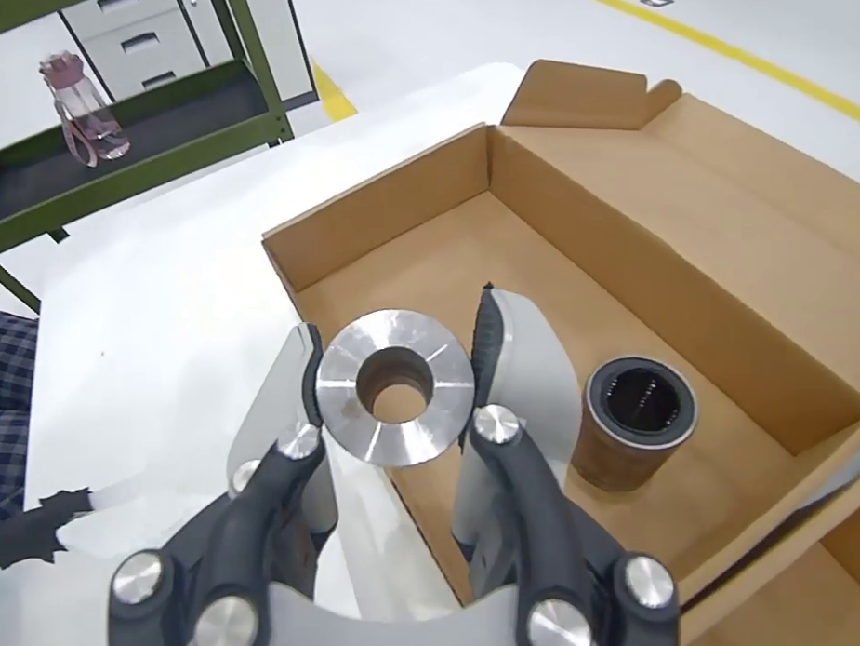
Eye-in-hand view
Can I get the width of the metal disc at (426, 345)?
[A] 19 millimetres
[B] 10 millimetres
[C] 71 millimetres
[D] 37 millimetres
=> [D]
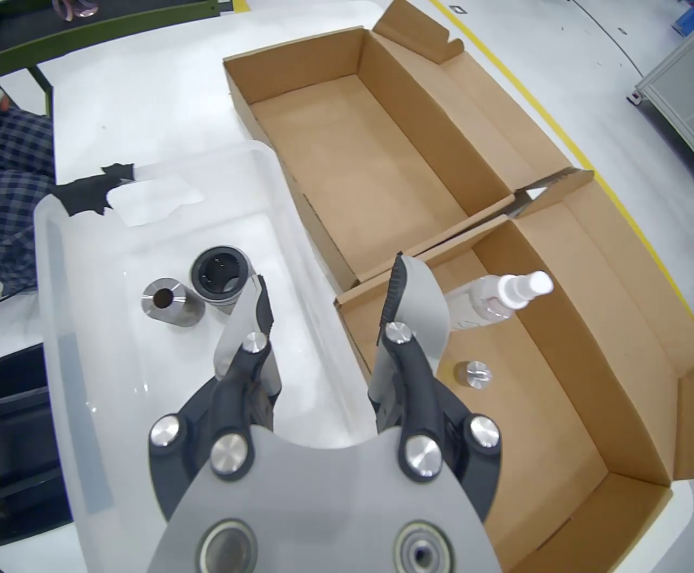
Can I get the width of the shorter metal bushing at (169, 301)?
[A] 37 millimetres
[B] 23 millimetres
[C] 59 millimetres
=> [A]
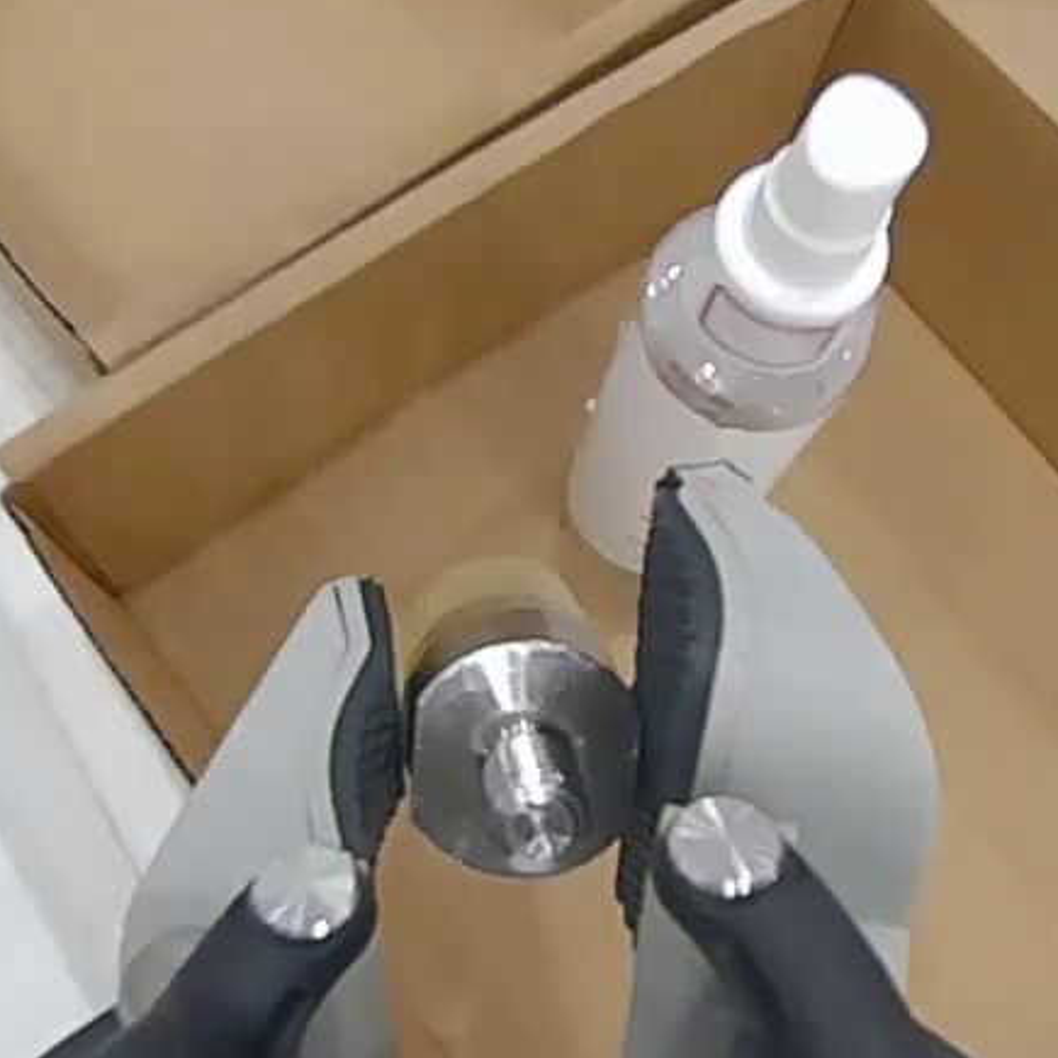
Can I get the width of the white cap? In millimetres, please.
=> 19 millimetres.
